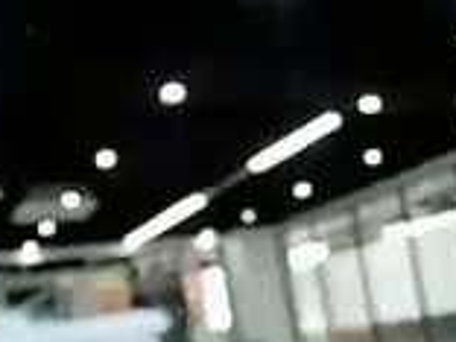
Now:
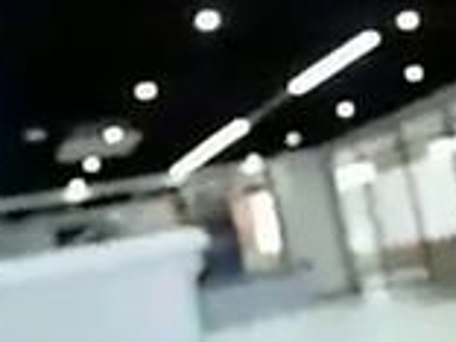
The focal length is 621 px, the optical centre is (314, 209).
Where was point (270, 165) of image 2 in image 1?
[224, 241]
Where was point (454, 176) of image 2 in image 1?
[408, 261]
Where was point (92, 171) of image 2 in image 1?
[46, 234]
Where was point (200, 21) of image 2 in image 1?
[165, 93]
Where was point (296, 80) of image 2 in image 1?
[255, 158]
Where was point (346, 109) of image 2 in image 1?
[303, 189]
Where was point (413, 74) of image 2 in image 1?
[372, 157]
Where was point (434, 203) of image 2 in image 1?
[386, 287]
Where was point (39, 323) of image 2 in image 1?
out of view
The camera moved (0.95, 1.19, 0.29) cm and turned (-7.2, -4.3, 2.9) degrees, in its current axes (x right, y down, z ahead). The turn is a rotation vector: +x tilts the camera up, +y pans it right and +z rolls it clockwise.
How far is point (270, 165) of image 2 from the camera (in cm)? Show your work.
In image 1: (224, 241)
Lens distortion: small
Corrected for the turn = (224, 241) rotated by (7.2, 4.3, -2.9) degrees = (271, 166)
Disparity in x = 271 - 270 = 1 px, too small to triangulate
Estimated depth ~ 574.8 cm
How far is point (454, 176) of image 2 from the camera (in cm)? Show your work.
In image 1: (408, 261)
Lens distortion: small
Corrected for the turn = (408, 261) rotated by (7.2, 4.3, -2.9) degrees = (457, 177)
Disparity in x = 457 - 454 = 3 px, too small to triangulate
Estimated depth ~ 559.8 cm
